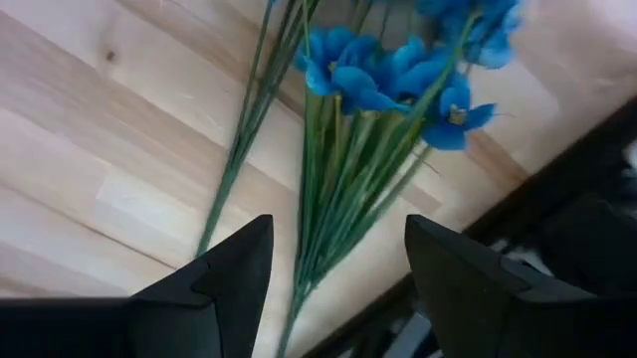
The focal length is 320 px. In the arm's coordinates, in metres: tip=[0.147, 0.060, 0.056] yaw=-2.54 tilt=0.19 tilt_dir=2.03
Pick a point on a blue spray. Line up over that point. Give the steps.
Blue spray: pixel (398, 65)
Spot straight below the gripper: (342, 156)
Gap right in the picture: about 0.016 m
Gap up in the picture: about 0.048 m
Picture right, in the arm's axes = (cos(yaw), sin(yaw)) = (cos(-2.54), sin(-2.54)) = (-0.824, -0.566)
Picture up, in the arm's axes = (-sin(yaw), cos(yaw)) = (0.566, -0.824)
Move = gap right * picture right + gap up * picture up = 0.016 * (-0.824, -0.566) + 0.048 * (0.566, -0.824) = (0.014, -0.049) m
New position = tip + move = (0.147, 0.060) + (0.014, -0.049) = (0.161, 0.011) m
Length of the move = sqrt(0.014^2 + (-0.049)^2) = 0.051 m
Lined up before moving (within 0.02 m)? 0.051 >= 0.02, so no
